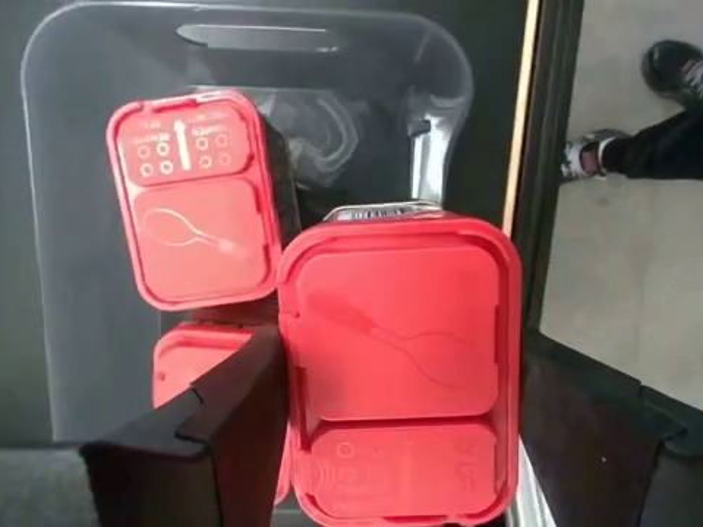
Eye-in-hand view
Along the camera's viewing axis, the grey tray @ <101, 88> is 21.7 cm out.
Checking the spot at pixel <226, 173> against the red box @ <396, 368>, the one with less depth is the red box @ <396, 368>.
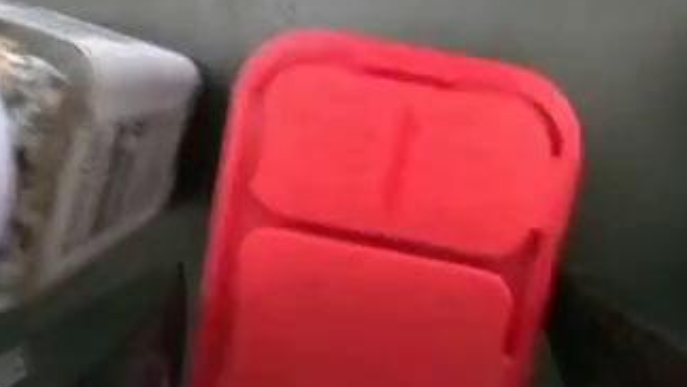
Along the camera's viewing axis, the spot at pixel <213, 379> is 9.9 cm out.
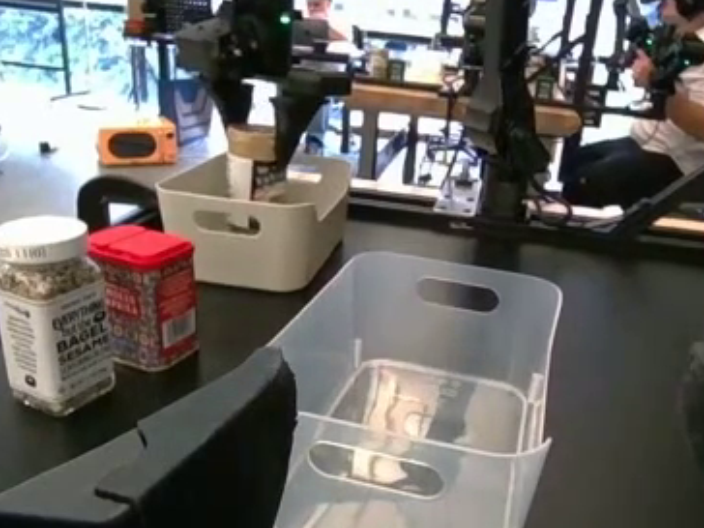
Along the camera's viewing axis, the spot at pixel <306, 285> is 60.3 cm out.
